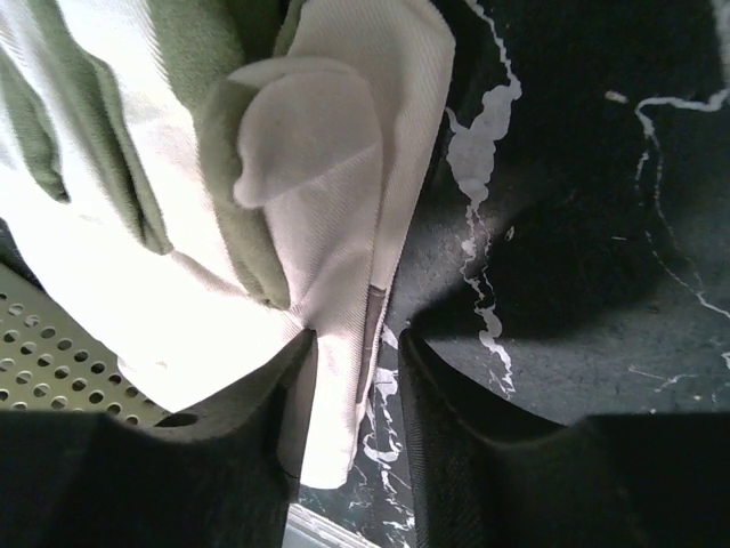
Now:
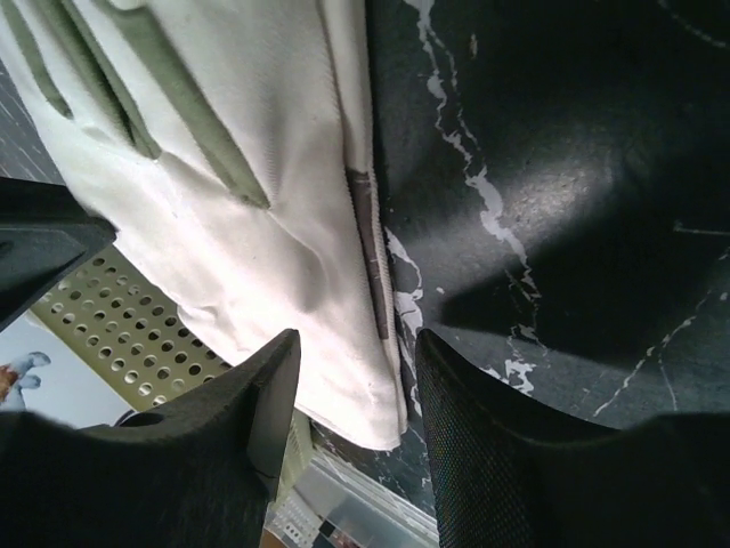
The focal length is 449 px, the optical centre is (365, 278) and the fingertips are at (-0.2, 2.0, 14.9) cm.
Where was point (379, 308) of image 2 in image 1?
[361, 381]
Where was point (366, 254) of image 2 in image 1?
[365, 344]
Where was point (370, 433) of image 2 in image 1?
[322, 475]
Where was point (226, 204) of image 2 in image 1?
[238, 301]
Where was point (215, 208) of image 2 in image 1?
[221, 301]
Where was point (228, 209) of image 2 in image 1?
[239, 304]
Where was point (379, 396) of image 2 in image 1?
[338, 444]
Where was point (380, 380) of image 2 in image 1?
[343, 432]
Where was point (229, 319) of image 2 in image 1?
[184, 374]
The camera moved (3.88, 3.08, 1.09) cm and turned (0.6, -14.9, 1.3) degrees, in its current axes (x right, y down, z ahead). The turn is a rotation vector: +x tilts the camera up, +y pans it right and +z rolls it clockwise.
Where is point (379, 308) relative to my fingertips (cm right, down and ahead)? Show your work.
Same point in image 1: (361, 381)
Lens distortion: small
Corrected for the turn = (361, 381) rotated by (-0.6, 14.9, -1.3) degrees = (483, 388)
Parallax in x = 483 - 379 = 104 px
Pixels from centre = 483 - 365 = 118 px
Depth = (focal length · move right - pixels from centre · move ahead) / parallax = (449 · 3.88 - 118 · 1.09) / 104 = (1742.12 - 128.62) / 104 = 1613.5 / 104 = 15.5 cm
Right of the camera = (x - centre x) · depth / focal length = (379 - 365) · 15.5 / 449 = 0.5 cm
Down from the camera = (y - centre y) · depth / focal length = (308 - 278) · 15.5 / 449 = 1.0 cm
Offset = (right, down, depth) - fingertips = (0.5, 1.0, 15.5) - (-0.2, 2.0, 14.9) = (0.7, -1.0, 0.6) cm
Between the fingers? maybe
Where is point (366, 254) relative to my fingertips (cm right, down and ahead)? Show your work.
Same point in image 1: (365, 344)
Lens distortion: small
Corrected for the turn = (365, 344) rotated by (-0.6, 14.9, -1.3) degrees = (486, 350)
Parallax in x = 486 - 366 = 120 px
Pixels from centre = 486 - 365 = 121 px
Depth = (focal length · move right - pixels from centre · move ahead) / parallax = (449 · 3.88 - 121 · 1.09) / 120 = (1742.12 - 131.89) / 120 = 1610.23 / 120 = 13.4 cm
Right of the camera = (x - centre x) · depth / focal length = (366 - 365) · 13.4 / 449 = 0.0 cm
Down from the camera = (y - centre y) · depth / focal length = (254 - 278) · 13.4 / 449 = -0.7 cm
Offset = (right, down, depth) - fingertips = (0.0, -0.7, 13.4) - (-0.2, 2.0, 14.9) = (0.2, -2.7, -1.5) cm
Between the fingers? no
